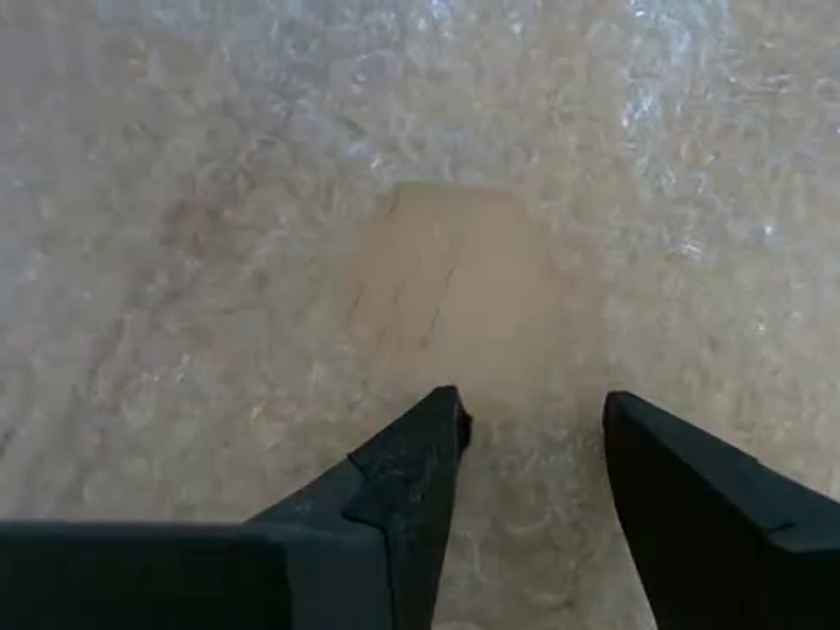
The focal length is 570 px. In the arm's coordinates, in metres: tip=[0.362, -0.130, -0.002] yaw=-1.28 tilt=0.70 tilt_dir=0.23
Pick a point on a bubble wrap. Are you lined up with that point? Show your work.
Bubble wrap: pixel (156, 146)
Where the gripper would land if it went straight down: (511, 426)
Error right in the image ≈ -0.079 m
Error up in the image ≈ 0.061 m
Image right, in the arm's axes = (cos(yaw), sin(yaw)) = (cos(-1.28), sin(-1.28)) = (0.287, -0.958)
Image up, in the arm's axes = (-sin(yaw), cos(yaw)) = (0.958, 0.287)
Move = error right × image right + error up × image up = -0.079 × (0.287, -0.958) + 0.061 × (0.958, 0.287) = (0.036, 0.093) m
Goal = tip + move = (0.362, -0.130) + (0.036, 0.093) = (0.398, -0.037) m
Distance to move = √(0.036² + 0.093²) = 0.100 m
Lined up (within 0.02 m)? 0.100 ≥ 0.02, so no
